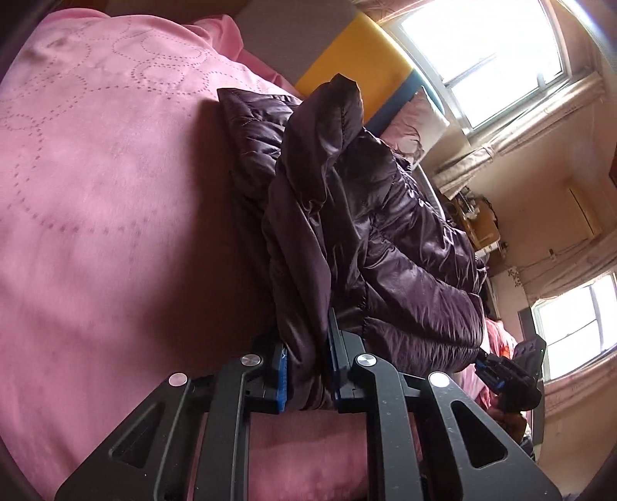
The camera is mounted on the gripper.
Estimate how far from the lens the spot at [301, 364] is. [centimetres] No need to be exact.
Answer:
Approximately 9 cm.
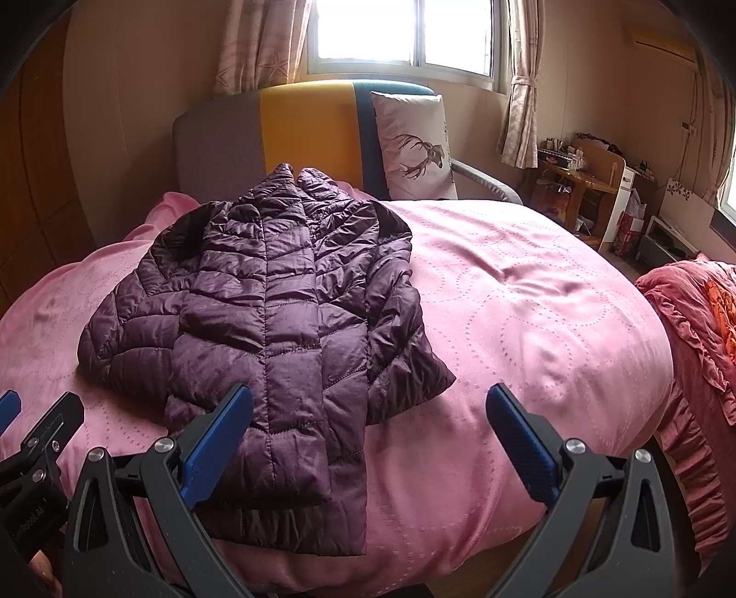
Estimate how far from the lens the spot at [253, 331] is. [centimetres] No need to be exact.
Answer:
Approximately 20 cm.
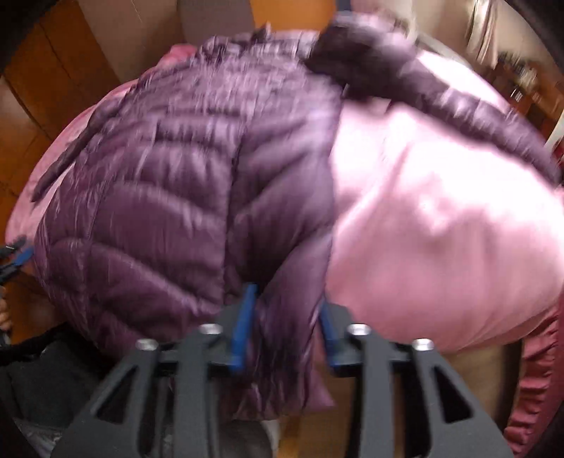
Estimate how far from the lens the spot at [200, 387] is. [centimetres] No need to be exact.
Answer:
Approximately 5 cm.
